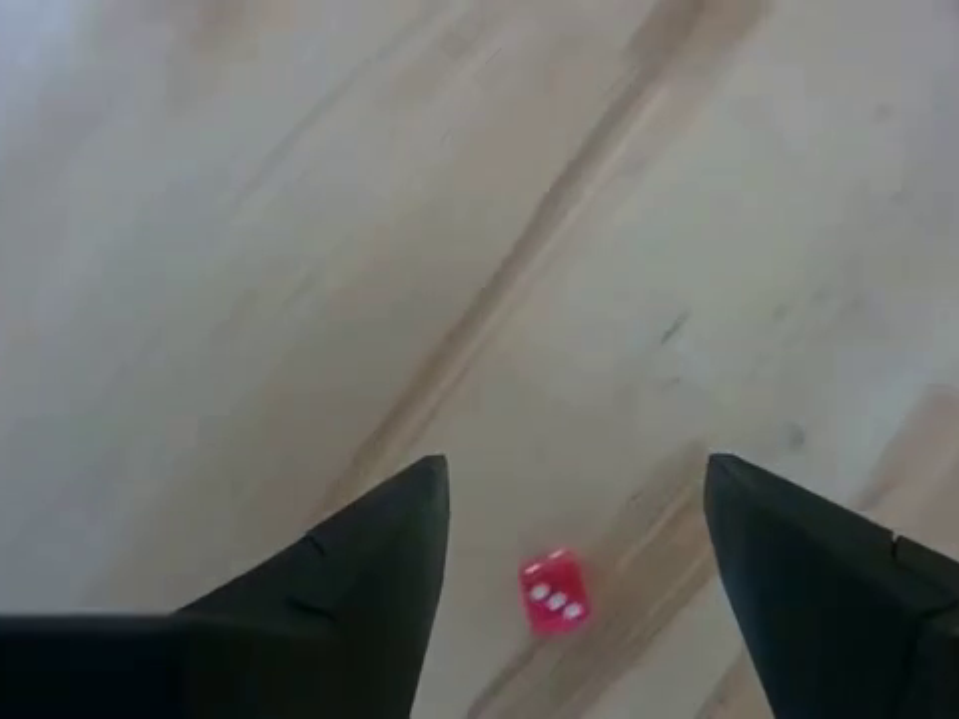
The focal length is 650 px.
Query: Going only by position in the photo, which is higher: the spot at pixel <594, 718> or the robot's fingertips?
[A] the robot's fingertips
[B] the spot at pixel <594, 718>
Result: [A]
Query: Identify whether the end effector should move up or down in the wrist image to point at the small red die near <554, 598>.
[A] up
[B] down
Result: [B]
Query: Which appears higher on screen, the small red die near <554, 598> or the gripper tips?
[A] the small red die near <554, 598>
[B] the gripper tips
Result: [B]
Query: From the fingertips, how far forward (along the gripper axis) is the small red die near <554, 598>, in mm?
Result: 27 mm.
